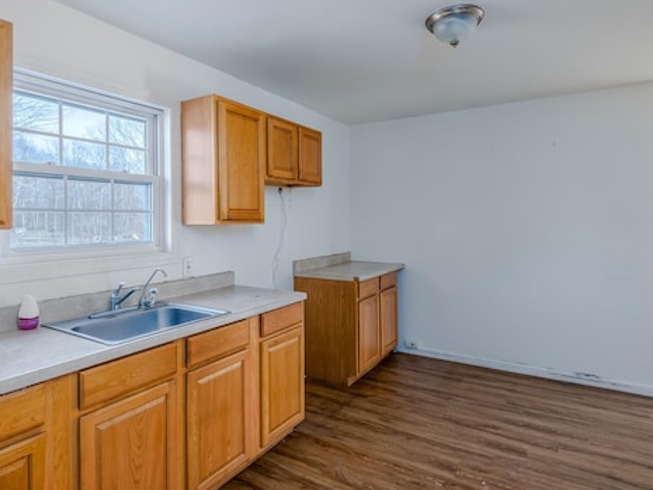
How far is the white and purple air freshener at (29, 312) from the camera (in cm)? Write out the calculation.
Edges: (27, 295), (27, 330)
True size ≈ 15.2 cm
Size in the image = 330 - 295 = 35 px
Focal length ≈ 410 px
Depth = focal length * true size / size in the image = 410 * 15.2 / 35 = 178.1 cm
